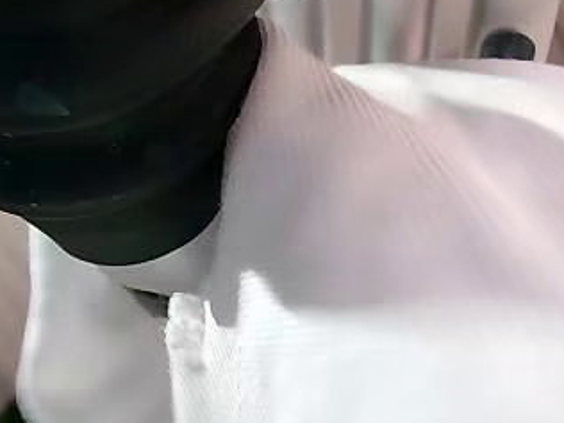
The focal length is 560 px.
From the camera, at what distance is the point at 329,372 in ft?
0.268

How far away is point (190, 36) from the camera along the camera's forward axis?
7.0 cm

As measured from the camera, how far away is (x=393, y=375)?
0.080 meters

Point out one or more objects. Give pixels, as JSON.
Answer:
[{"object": "white cloth", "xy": [561, 361]}]

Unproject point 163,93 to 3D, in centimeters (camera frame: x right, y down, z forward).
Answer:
(-1.5, -1.5, 7.5)

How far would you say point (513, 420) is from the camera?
0.075m

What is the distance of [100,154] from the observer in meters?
0.077

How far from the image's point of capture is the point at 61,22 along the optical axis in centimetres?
6.3

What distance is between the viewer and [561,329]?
0.270 feet

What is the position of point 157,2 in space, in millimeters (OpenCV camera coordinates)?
(-14, -24, 68)

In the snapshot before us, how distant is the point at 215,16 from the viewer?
72 mm
